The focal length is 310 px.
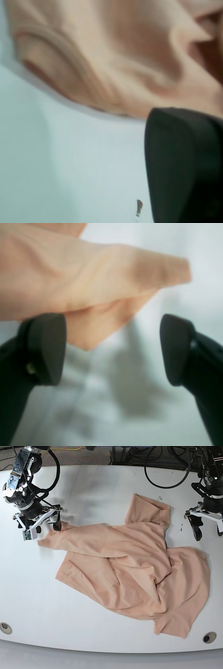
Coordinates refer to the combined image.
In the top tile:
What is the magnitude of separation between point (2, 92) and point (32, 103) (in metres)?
0.023

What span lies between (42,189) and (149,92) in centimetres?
9.2

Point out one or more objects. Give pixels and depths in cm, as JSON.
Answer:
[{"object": "T-shirt", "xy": [201, 30], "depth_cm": 22.8}]

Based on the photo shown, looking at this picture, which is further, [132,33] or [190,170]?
[132,33]

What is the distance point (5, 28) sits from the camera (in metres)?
0.243

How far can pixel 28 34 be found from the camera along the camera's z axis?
223 mm

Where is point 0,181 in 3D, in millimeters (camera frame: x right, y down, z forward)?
(-69, 43, 181)

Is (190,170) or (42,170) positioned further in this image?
(42,170)

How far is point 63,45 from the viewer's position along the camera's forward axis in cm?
21.3

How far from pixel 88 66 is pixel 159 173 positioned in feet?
0.408

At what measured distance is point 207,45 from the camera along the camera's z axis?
0.789ft

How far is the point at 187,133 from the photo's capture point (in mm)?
82

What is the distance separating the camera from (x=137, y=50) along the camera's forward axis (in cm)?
22.5

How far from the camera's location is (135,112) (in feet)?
0.683

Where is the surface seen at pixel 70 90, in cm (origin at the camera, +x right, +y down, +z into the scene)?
(-2.9, -1.4, 21.4)

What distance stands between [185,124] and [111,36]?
16.3 cm

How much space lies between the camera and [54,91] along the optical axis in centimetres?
22.3

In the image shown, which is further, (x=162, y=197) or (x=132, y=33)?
(x=132, y=33)
